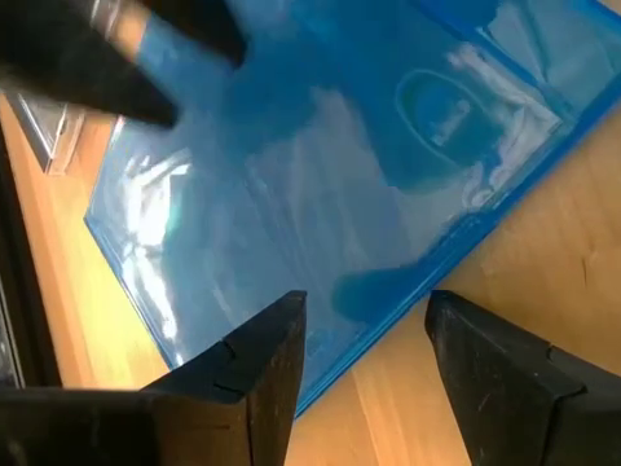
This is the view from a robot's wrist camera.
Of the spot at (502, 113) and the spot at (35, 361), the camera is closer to the spot at (502, 113).
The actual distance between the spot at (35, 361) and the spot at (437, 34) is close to 12.5 in.
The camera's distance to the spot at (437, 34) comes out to 3.7 in.
